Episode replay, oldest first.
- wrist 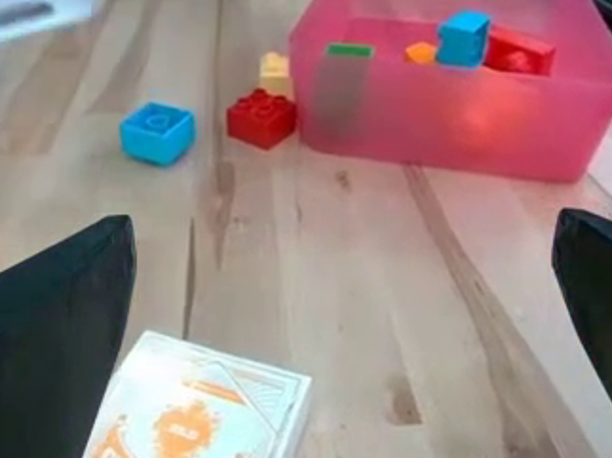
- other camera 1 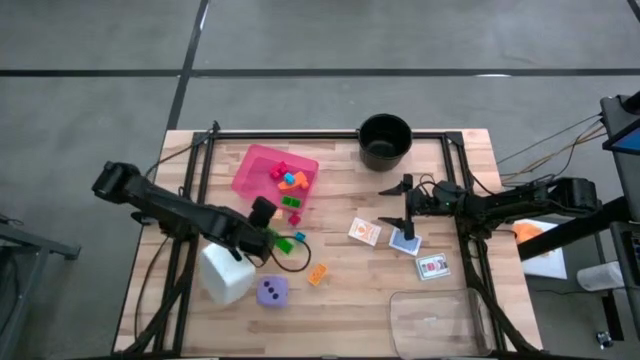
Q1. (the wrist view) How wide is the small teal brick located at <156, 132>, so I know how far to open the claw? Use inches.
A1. Approximately 1.7 in.

